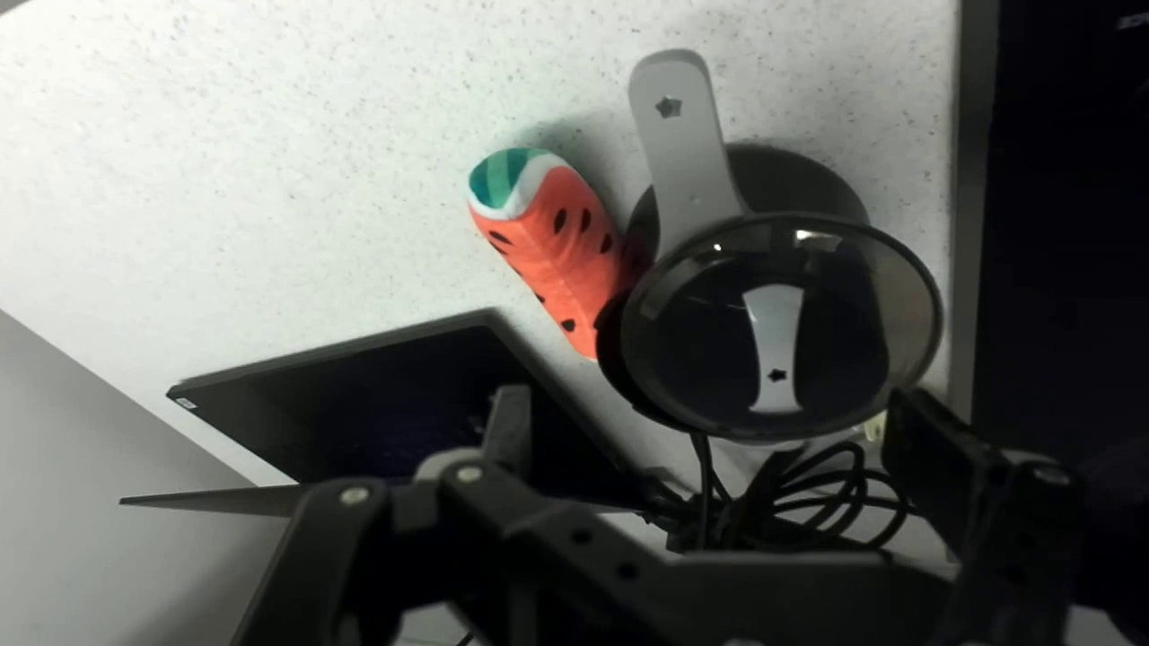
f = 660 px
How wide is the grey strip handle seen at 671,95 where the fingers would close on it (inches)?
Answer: 0.9 in
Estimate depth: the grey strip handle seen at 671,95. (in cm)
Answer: 18.7 cm
